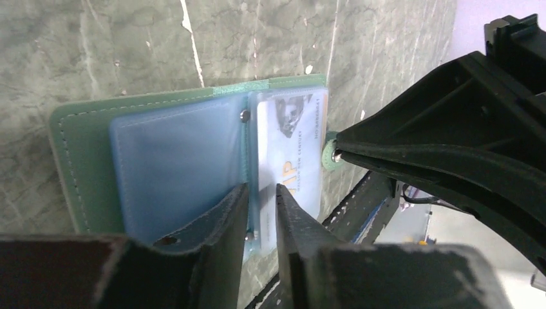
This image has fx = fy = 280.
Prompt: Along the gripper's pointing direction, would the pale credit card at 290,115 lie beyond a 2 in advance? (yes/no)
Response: no

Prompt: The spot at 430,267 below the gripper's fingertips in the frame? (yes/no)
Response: Yes.

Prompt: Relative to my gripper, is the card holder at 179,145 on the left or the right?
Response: Left for the card holder at 179,145.

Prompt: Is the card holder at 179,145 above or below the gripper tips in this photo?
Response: In the photo, the card holder at 179,145 is above the gripper tips.

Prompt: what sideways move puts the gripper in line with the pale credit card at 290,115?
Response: Roughly 0.016 m to the right.

